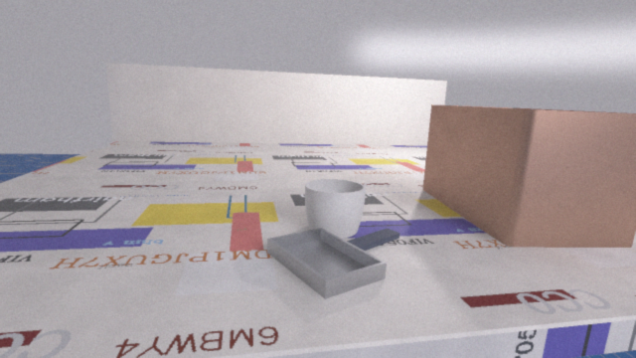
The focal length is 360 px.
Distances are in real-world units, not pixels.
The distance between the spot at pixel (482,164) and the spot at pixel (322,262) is 24.0cm.
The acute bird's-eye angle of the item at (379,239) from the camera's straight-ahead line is 48°.
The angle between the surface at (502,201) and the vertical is 0°.
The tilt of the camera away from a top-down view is 77°.
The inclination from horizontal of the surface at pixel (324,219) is 82°.
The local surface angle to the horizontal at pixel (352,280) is 90°.
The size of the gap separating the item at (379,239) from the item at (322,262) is 0.9cm.
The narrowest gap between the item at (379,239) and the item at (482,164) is 10.9cm.
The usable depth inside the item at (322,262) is 1.2cm.
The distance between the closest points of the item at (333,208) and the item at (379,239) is 1.5cm.
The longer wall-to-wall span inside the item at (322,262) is 8.9cm.
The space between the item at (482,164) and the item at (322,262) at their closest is 16.7cm.
